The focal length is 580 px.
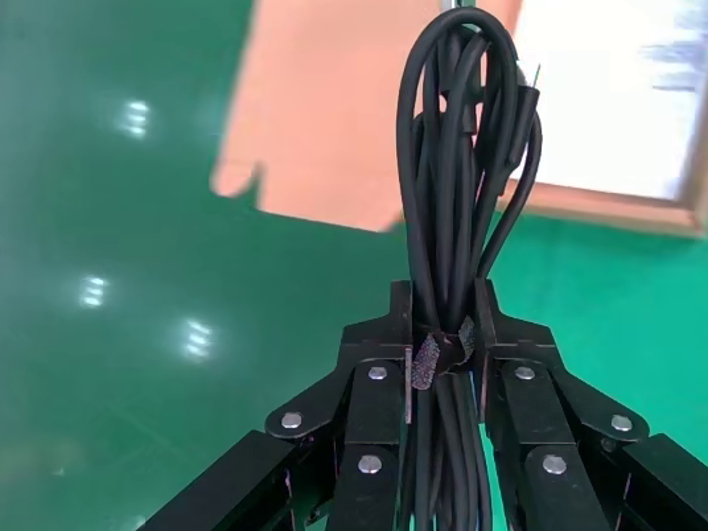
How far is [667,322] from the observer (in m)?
0.331

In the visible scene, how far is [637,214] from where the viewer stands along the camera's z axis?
0.343 m

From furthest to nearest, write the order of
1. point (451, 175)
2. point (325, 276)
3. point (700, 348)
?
point (325, 276)
point (700, 348)
point (451, 175)

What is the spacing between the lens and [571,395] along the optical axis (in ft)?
0.365

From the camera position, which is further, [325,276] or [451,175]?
[325,276]

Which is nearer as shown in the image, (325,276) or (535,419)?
(535,419)

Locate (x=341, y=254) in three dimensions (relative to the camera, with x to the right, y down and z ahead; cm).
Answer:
(-0.9, -0.9, 48.4)

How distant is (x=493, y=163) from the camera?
6.06 inches

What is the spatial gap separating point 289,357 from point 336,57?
9.95 inches

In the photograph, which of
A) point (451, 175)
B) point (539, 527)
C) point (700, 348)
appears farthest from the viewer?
point (700, 348)

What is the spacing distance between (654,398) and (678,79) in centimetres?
19.4

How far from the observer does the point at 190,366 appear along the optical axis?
0.568m

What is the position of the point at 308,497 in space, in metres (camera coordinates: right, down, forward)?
(-0.008, 0.044, 0.107)

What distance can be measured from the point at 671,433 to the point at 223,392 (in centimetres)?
38.2

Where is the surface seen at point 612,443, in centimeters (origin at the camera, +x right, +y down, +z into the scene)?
(4.7, 3.2, 9.9)

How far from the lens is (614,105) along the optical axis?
35.5cm

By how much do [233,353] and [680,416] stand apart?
378mm

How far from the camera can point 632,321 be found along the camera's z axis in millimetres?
344

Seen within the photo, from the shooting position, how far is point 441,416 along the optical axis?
0.153 meters

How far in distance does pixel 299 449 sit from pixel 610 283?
30.7cm

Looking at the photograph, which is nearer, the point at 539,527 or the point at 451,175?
the point at 539,527

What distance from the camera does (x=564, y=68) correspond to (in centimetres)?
37.6

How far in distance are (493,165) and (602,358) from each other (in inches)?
9.81
